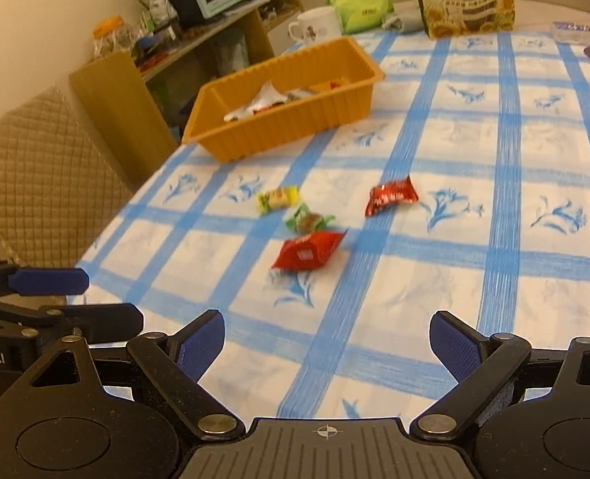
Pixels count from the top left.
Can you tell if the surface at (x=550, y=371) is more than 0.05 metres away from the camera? Yep
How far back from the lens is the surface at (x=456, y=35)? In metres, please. 0.602 metres
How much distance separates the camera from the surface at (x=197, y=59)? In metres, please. 1.497 metres
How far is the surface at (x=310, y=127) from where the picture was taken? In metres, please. 0.482 metres
